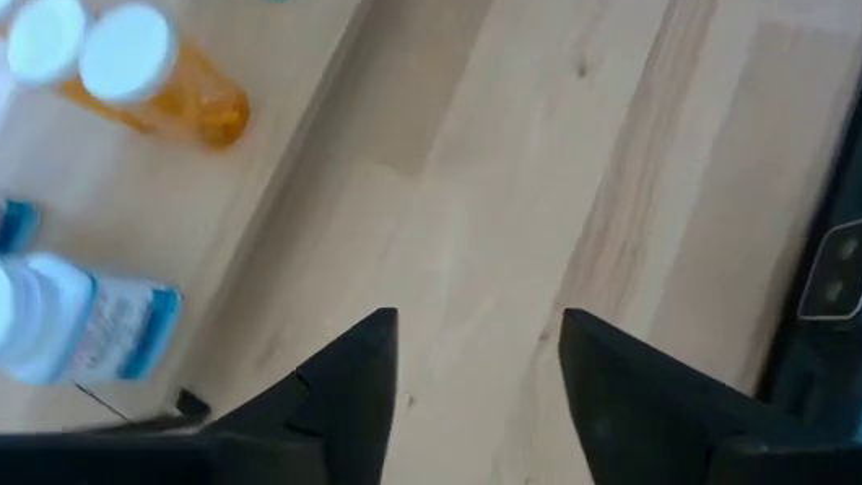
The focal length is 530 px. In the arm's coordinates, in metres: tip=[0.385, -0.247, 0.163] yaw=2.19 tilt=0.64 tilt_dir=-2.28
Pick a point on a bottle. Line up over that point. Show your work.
Bottle: at (41, 319)
Spot straight below the gripper: (512, 372)
Offset right in the image ≈ -0.171 m
Offset up in the image ≈ 0.017 m
Image right, in the arm's axes = (cos(yaw), sin(yaw)) = (cos(2.19), sin(2.19)) = (-0.580, 0.814)
Image up, in the arm's axes = (-sin(yaw), cos(yaw)) = (-0.814, -0.580)
Move = offset right × image right + offset up × image up = -0.171 × (-0.580, 0.814) + 0.017 × (-0.814, -0.580) = (0.085, -0.149) m
New position = tip + move = (0.385, -0.247) + (0.085, -0.149) = (0.470, -0.396) m
Distance to move = √(0.085² + (-0.149)²) = 0.172 m
Lined up to begin with (within 0.02 m)? 0.172 ≥ 0.02, so no
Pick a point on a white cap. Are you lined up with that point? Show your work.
White cap: at (127, 62)
Spot straight below the gripper: (512, 372)
Offset right in the image ≈ -0.149 m
Offset up in the image ≈ 0.125 m
Image right, in the arm's axes = (cos(yaw), sin(yaw)) = (cos(2.19), sin(2.19)) = (-0.580, 0.814)
Image up, in the arm's axes = (-sin(yaw), cos(yaw)) = (-0.814, -0.580)
Move = offset right × image right + offset up × image up = -0.149 × (-0.580, 0.814) + 0.125 × (-0.814, -0.580) = (-0.015, -0.194) m
New position = tip + move = (0.385, -0.247) + (-0.015, -0.194) = (0.370, -0.441) m
Distance to move = √((-0.015)² + (-0.194)²) = 0.195 m
Lined up (within 0.02 m)? 0.195 ≥ 0.02, so no
